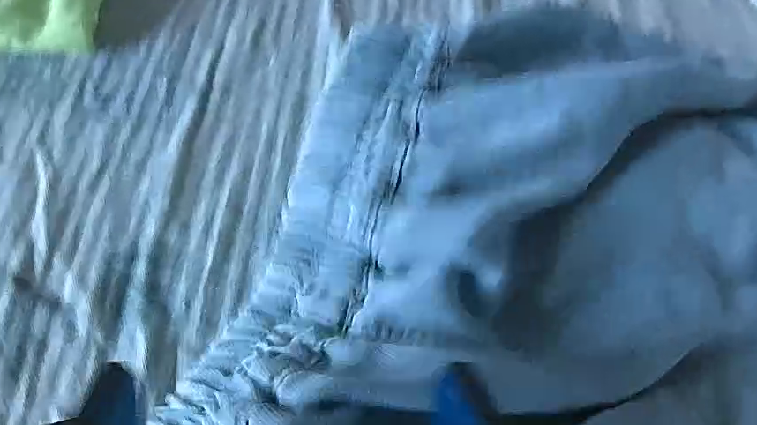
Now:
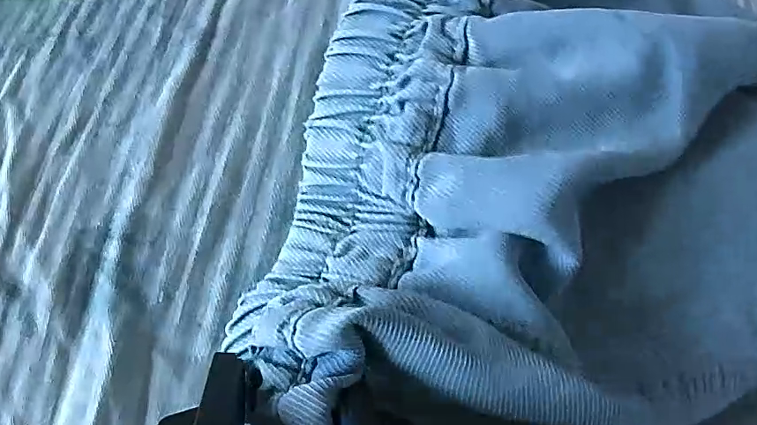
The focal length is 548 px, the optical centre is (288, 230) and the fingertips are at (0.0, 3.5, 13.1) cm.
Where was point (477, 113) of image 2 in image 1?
[425, 177]
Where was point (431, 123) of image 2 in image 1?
[388, 188]
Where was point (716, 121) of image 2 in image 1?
[633, 145]
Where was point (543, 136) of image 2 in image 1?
[477, 189]
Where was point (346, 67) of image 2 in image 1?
[323, 144]
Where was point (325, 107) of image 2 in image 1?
[305, 174]
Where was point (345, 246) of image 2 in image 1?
[310, 286]
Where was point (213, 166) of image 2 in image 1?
[217, 200]
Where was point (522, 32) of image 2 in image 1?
[462, 112]
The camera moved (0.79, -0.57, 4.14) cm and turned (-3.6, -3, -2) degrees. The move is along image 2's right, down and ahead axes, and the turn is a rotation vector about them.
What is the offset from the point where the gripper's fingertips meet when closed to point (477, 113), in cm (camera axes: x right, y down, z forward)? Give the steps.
Same point in image 1: (425, 177)
Lens distortion: too large to triangulate
Depth ≈ 14.6 cm
Right of the camera ≈ 5.4 cm
Down from the camera ≈ -3.3 cm
Offset = (right, down, depth) - fingertips = (5.4, -3.3, 14.6) - (0.0, 3.5, 13.1) = (5.4, -6.8, 1.5) cm
Between the fingers? no
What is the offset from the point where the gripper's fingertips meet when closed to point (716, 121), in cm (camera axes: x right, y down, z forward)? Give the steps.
Same point in image 1: (633, 145)
Lens distortion: too large to triangulate
Depth ≈ 15.8 cm
Right of the camera ≈ 16.3 cm
Down from the camera ≈ -4.2 cm
Offset = (right, down, depth) - fingertips = (16.3, -4.2, 15.8) - (0.0, 3.5, 13.1) = (16.3, -7.7, 2.7) cm
Between the fingers? no
